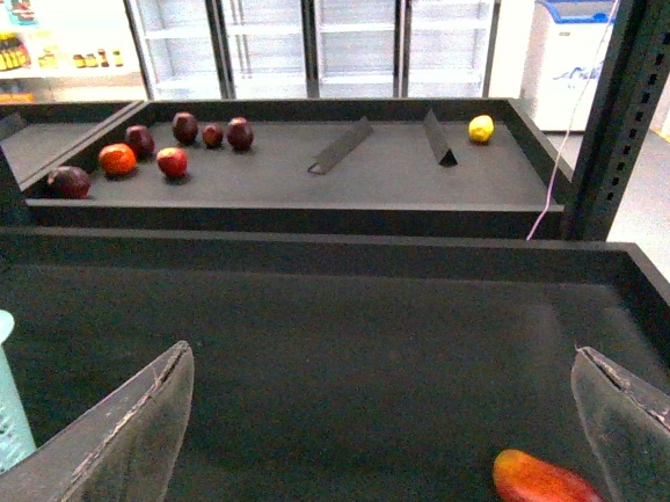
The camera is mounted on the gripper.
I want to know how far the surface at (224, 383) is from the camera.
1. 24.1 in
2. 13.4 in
1. 24.1 in
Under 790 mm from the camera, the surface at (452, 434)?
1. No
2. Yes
2. Yes
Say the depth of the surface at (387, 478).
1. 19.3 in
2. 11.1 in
1. 19.3 in
